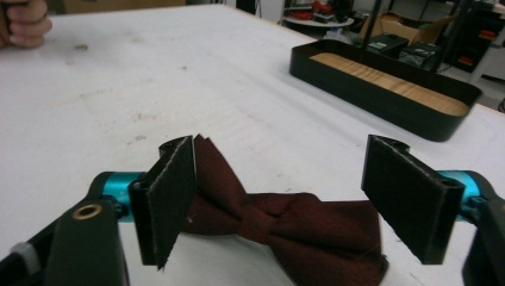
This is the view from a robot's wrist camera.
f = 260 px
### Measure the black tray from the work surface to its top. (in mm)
27

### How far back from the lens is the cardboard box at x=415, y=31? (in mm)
2035

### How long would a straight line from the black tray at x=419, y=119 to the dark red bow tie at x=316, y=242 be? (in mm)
186

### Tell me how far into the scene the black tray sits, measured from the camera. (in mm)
242

